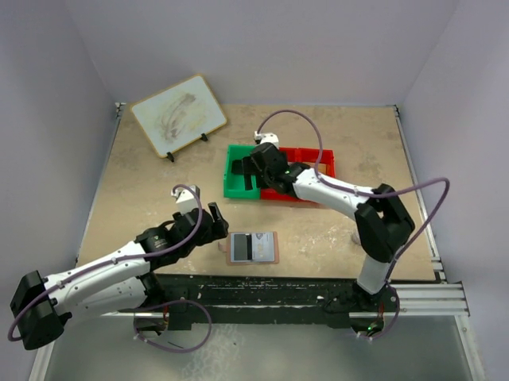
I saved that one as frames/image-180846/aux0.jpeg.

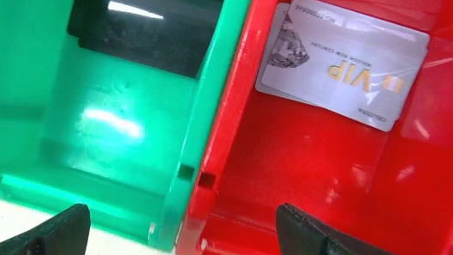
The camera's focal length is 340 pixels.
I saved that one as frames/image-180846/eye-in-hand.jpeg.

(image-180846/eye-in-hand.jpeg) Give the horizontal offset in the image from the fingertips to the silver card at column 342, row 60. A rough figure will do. right by 0.10 metres
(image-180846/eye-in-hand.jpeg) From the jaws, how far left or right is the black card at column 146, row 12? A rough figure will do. left by 0.02 metres
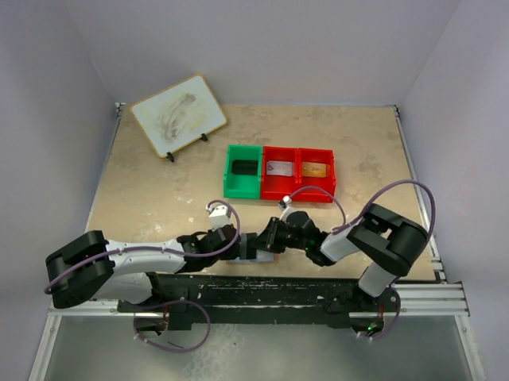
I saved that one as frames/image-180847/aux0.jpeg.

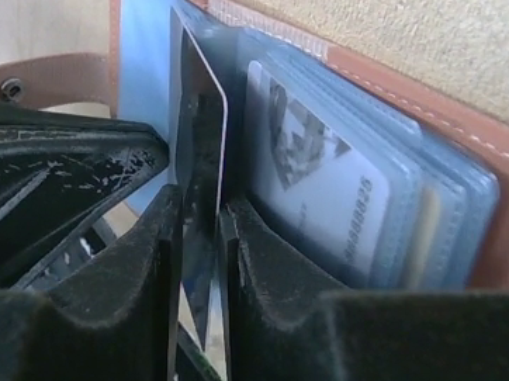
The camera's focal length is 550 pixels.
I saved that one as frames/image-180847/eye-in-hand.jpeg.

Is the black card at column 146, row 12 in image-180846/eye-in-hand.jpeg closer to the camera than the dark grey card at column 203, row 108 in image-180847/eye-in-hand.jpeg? no
